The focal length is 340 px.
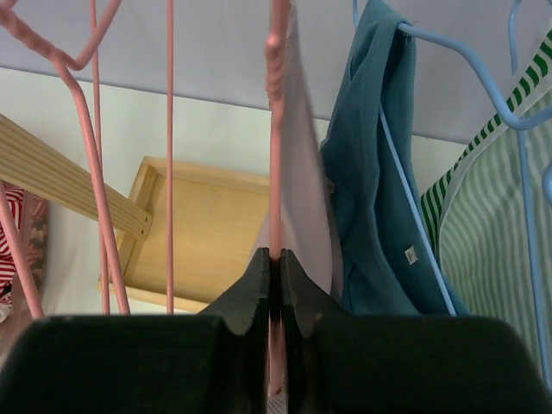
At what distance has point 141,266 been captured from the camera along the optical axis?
22.46 inches

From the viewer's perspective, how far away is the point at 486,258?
10.84 inches

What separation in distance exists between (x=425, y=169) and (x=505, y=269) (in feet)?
1.369

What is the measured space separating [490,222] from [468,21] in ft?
0.963

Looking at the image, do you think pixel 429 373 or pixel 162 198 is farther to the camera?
pixel 162 198

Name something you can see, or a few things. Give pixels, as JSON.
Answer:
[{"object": "wire", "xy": [277, 129]}, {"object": "teal shirt", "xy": [371, 190]}]

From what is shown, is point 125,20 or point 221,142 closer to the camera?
point 125,20

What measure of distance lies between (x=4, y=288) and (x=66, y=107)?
14.78 inches

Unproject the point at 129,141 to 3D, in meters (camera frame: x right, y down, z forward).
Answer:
(-0.293, -0.135, 0.657)

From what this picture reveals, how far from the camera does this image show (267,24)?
19.15 inches

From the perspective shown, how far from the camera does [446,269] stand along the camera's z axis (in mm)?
298

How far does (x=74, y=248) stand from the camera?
0.586 m

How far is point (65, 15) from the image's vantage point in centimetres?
54.3

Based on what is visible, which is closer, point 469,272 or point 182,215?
point 469,272

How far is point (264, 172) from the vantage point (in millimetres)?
633

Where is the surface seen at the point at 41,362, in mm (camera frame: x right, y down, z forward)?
(-22, 14, 31)

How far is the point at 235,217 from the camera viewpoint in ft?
1.964

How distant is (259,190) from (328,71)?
0.228 meters
